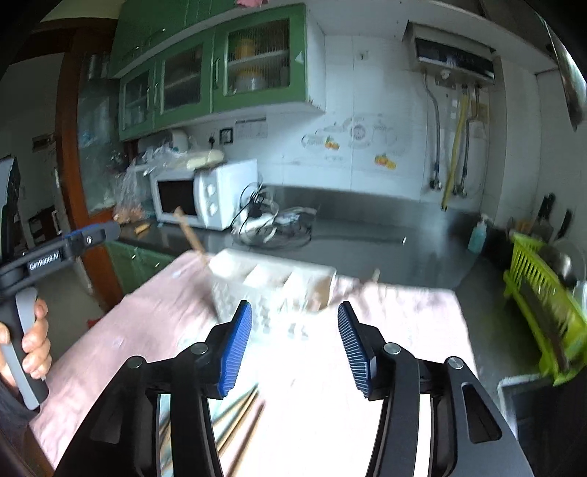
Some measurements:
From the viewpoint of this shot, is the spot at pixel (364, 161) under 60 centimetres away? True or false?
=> False
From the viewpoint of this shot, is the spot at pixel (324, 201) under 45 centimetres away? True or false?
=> False
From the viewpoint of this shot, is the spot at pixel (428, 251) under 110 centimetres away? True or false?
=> True
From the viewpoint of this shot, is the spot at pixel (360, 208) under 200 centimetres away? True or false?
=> True
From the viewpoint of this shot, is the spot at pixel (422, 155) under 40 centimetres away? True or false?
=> False
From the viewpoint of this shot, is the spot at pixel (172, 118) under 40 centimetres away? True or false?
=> False
